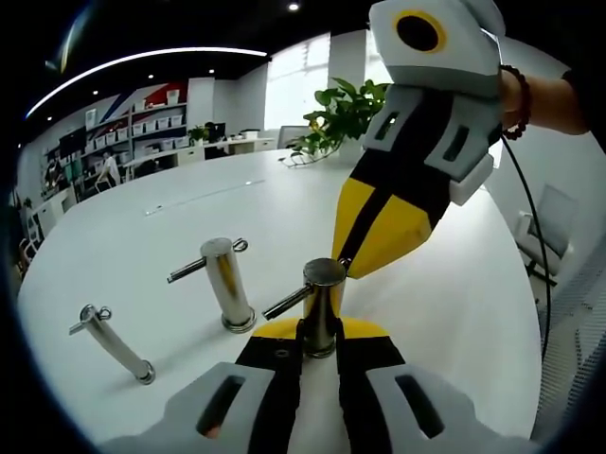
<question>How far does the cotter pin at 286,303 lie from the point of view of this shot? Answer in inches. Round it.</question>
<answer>It's roughly 3 in from the lens.</answer>
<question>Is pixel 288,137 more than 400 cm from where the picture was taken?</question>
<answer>nope</answer>
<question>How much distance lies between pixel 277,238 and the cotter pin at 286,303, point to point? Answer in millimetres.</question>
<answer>Approximately 164 mm.</answer>
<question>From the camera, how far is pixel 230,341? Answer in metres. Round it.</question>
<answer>0.11 m from the camera.</answer>
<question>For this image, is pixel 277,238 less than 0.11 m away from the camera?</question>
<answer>nope</answer>
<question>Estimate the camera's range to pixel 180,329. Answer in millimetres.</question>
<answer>Roughly 110 mm.</answer>
